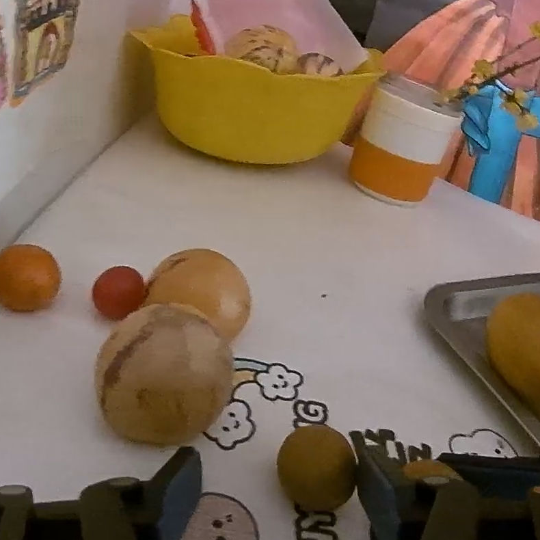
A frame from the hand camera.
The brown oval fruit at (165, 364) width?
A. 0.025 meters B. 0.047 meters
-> B
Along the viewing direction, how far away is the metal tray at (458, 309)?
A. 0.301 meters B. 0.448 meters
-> A
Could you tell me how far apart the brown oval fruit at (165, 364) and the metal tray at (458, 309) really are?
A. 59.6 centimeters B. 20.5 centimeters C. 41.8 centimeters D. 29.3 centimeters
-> B
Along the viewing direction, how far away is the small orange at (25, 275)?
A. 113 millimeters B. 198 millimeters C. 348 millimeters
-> B
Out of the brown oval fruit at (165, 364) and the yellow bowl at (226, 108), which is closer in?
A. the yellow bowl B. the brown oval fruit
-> B
